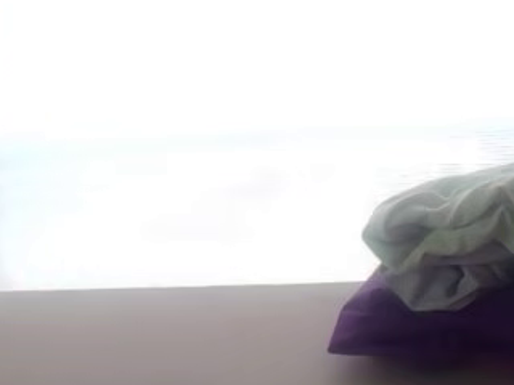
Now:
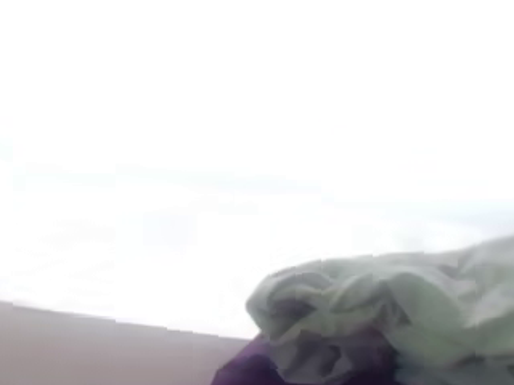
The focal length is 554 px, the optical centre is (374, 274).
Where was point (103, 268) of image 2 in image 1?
[202, 240]
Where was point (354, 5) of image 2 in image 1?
out of view
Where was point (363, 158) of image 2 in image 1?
[445, 85]
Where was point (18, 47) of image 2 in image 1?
[74, 44]
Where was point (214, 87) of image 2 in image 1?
[282, 42]
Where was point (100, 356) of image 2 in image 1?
[216, 321]
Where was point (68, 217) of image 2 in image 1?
[158, 197]
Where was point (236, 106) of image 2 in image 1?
[308, 57]
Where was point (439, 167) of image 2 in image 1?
out of view
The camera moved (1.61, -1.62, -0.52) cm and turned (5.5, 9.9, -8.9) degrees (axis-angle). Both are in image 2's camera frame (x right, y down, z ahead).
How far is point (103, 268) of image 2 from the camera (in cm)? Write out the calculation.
Same point in image 1: (202, 240)
Lens distortion: too large to triangulate
Estimated depth ≈ 69.0 cm
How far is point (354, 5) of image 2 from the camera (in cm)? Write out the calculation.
Same point in image 1: out of view, so can't triangulate
Estimated depth ≈ 63.8 cm
